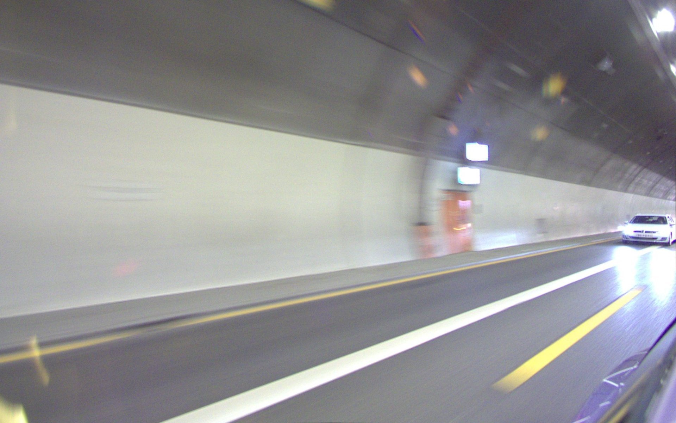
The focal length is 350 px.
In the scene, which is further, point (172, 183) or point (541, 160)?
point (541, 160)

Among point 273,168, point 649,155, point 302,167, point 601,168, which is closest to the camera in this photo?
point 273,168

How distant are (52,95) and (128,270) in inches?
105

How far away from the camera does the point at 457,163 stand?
1179 cm

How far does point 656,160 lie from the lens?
27570mm

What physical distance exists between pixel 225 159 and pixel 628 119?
20.7m

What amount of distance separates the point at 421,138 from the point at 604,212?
22.0 metres

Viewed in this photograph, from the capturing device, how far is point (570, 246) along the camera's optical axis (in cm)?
1474

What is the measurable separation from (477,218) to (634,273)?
512 cm

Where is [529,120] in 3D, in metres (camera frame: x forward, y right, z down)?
(12.96, 7.27, -3.12)

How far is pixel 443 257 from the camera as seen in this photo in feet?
34.9

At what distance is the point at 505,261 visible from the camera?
1006 cm

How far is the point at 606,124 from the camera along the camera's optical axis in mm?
17024

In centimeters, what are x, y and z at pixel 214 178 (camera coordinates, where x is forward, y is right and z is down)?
(666, -228, -54)

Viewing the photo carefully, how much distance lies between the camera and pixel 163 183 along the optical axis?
608 cm

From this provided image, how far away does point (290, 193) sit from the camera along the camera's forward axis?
7789 mm

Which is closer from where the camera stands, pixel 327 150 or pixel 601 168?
pixel 327 150

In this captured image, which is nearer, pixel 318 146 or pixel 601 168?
pixel 318 146

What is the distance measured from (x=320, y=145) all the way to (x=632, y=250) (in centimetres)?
1340

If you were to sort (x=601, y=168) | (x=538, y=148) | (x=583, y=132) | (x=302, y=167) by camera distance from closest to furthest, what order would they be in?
(x=302, y=167), (x=538, y=148), (x=583, y=132), (x=601, y=168)

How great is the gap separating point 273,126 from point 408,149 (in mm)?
4428

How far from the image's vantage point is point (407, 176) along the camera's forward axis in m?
10.3

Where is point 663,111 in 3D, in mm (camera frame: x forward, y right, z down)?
(18814, 17747, -4989)
